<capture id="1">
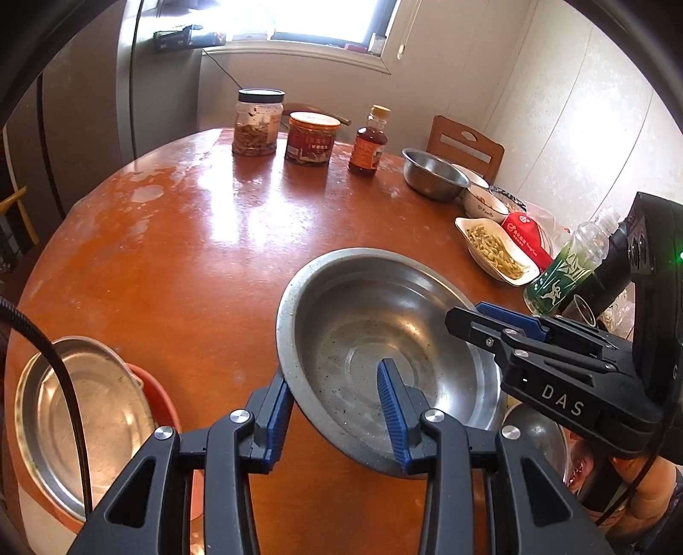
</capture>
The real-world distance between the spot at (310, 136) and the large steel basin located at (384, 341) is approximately 17 in.
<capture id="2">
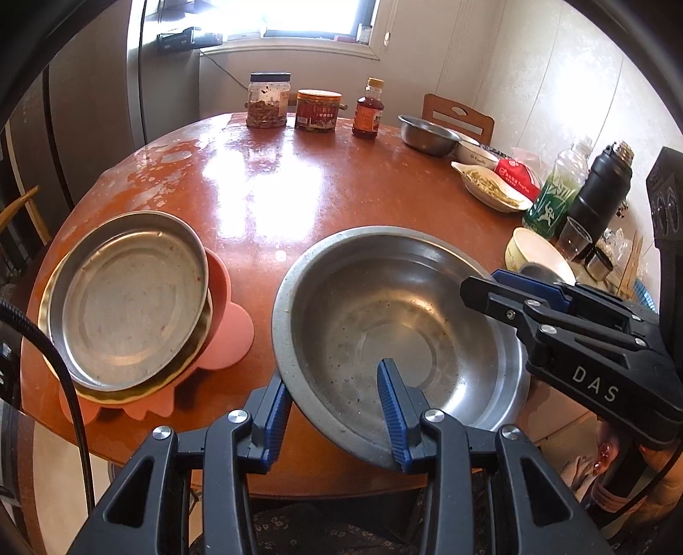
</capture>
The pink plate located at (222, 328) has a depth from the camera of 6 in.
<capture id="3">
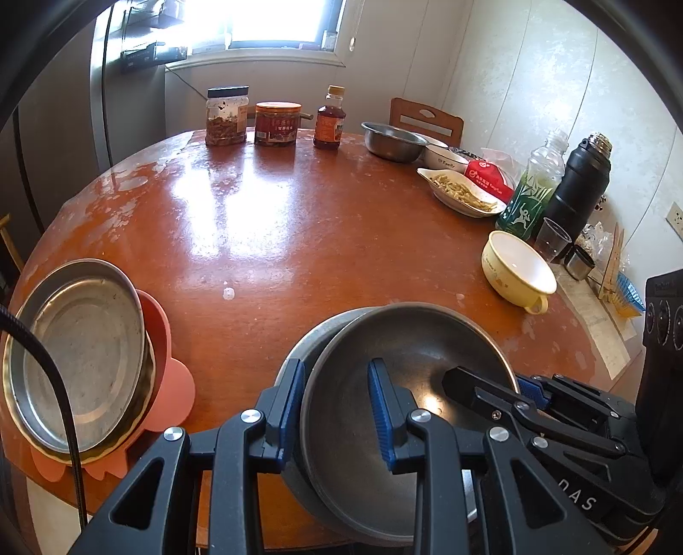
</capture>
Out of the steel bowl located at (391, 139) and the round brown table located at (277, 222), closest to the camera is the round brown table.
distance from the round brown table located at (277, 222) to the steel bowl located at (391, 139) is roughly 15 in
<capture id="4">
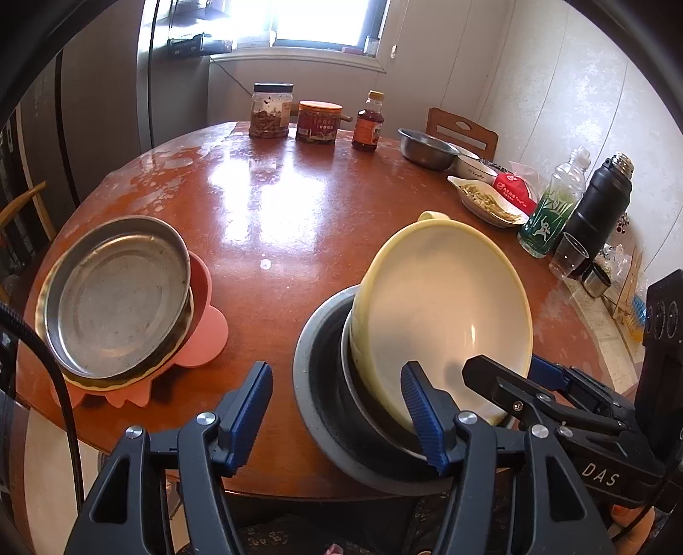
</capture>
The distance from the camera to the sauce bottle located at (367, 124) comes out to 20 in.
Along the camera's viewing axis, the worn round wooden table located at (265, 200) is 13 in out.
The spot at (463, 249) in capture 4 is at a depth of 6 in.
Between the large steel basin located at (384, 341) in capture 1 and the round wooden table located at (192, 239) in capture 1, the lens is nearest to the large steel basin.
